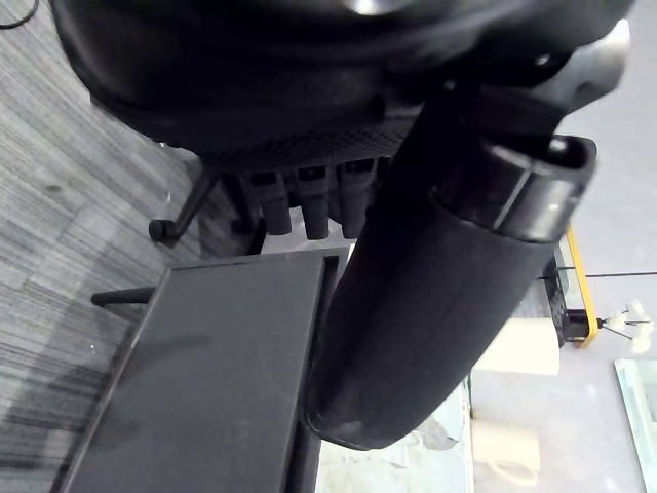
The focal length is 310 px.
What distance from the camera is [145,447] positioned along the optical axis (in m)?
0.420

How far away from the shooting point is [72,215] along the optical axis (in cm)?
66.9

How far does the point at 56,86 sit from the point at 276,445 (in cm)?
83.5

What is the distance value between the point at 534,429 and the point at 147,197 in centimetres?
108.1

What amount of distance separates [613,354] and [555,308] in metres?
0.169

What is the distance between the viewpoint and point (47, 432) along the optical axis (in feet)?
2.010

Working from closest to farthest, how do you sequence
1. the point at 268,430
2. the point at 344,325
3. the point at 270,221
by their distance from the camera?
the point at 344,325 → the point at 270,221 → the point at 268,430

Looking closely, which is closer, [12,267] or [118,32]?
[118,32]

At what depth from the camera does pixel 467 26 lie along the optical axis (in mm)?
38

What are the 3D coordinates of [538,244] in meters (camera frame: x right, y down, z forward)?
(0.029, -0.003, 0.046)

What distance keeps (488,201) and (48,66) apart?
3.122 ft

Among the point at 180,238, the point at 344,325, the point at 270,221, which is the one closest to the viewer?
the point at 344,325

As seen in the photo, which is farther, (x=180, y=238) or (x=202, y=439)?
(x=180, y=238)

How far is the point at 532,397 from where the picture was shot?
2.338 feet

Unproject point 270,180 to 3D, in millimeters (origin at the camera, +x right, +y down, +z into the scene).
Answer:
(-25, -28, 107)

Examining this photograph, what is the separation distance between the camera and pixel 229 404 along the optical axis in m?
0.413

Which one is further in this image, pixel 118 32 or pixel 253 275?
pixel 253 275

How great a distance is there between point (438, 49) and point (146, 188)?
949 millimetres

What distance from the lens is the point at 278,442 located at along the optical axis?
364 mm

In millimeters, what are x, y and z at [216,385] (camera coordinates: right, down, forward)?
(-178, 173, 436)

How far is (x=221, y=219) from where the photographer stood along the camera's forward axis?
1045 mm

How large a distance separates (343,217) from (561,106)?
0.347 feet

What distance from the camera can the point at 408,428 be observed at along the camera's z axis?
6.9cm
